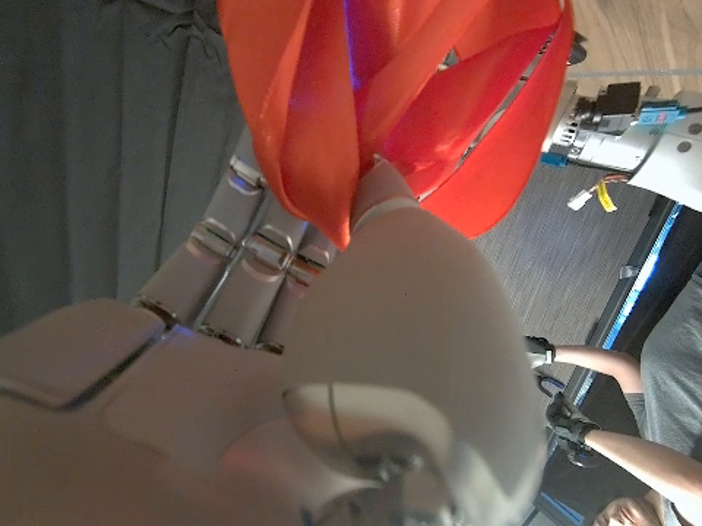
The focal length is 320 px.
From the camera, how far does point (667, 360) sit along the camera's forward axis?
97.5 cm

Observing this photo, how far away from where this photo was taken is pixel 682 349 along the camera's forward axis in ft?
3.09

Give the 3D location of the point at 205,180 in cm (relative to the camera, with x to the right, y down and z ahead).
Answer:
(-33.8, -17.6, 73.3)

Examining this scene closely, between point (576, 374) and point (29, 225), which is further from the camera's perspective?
point (576, 374)

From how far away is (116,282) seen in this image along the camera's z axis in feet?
2.31

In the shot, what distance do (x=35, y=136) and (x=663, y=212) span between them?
219.4cm

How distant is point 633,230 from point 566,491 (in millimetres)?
1309

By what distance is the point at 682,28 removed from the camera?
0.39 m

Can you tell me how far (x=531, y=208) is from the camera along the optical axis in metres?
1.82

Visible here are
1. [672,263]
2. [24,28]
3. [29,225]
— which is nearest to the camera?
[24,28]

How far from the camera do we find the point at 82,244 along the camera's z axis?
637mm

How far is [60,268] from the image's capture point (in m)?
0.63

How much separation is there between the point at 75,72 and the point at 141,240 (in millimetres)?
305

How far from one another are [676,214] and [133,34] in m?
2.07

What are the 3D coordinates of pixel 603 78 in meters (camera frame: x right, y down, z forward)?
(0.394, -0.268, 0.543)

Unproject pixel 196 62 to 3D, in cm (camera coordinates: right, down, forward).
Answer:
(-30.6, -36.5, 62.9)

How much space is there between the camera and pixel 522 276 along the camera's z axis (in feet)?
6.24

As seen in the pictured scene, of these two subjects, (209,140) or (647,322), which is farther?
(647,322)

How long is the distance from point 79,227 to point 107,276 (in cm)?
11.6

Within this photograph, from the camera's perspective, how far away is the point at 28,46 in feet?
1.60

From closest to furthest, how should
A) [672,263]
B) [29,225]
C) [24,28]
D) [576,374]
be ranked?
[24,28]
[29,225]
[672,263]
[576,374]

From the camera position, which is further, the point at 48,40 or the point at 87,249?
the point at 87,249

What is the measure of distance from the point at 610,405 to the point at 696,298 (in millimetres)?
1048
